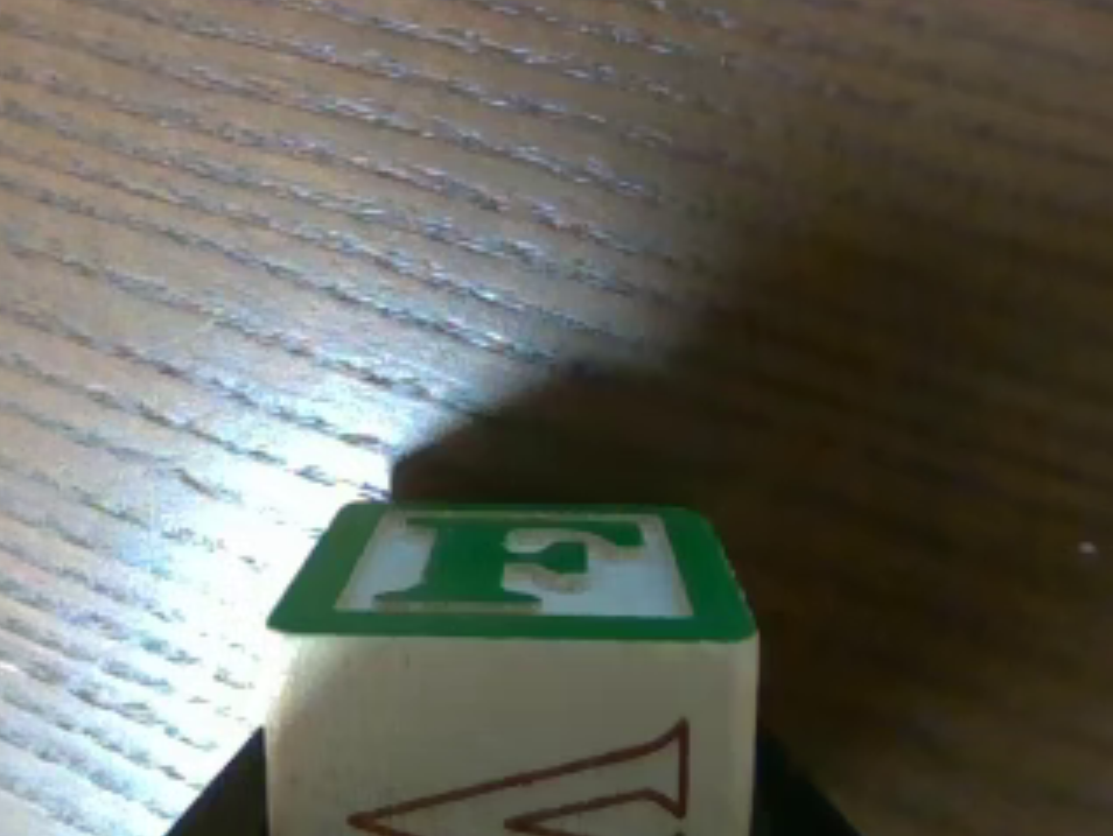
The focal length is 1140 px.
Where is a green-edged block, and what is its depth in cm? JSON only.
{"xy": [428, 568], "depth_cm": 8.2}
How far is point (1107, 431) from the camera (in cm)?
8.7
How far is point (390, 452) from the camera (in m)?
0.10
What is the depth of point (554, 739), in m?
0.07
